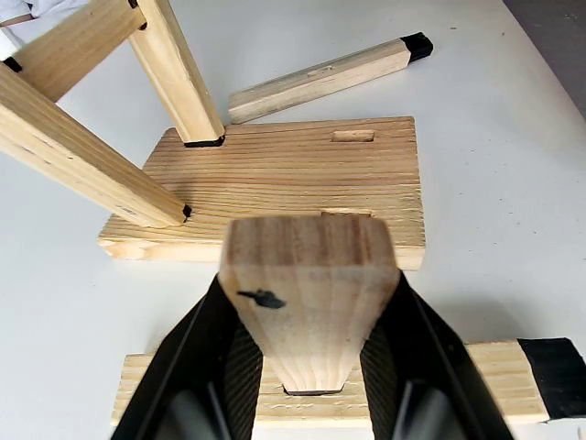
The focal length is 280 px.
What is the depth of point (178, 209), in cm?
20.0
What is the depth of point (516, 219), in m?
0.192
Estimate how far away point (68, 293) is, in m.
0.212
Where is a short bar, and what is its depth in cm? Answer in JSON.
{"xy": [309, 292], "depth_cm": 5.8}
